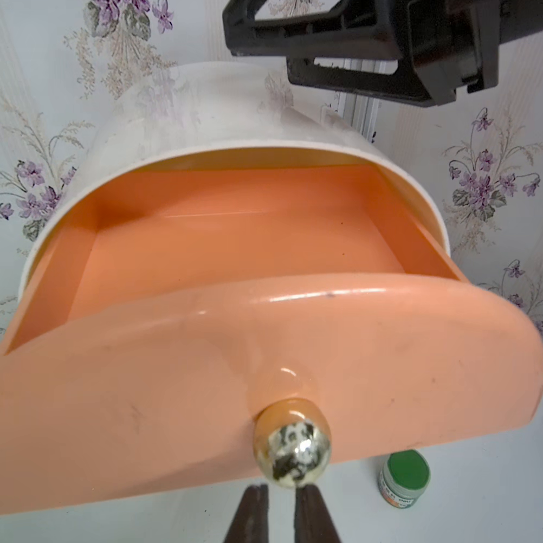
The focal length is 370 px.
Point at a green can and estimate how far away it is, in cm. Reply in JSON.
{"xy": [405, 474], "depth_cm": 27.9}
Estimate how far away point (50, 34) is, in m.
0.314
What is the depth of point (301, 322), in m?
0.075
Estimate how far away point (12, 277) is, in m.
0.381
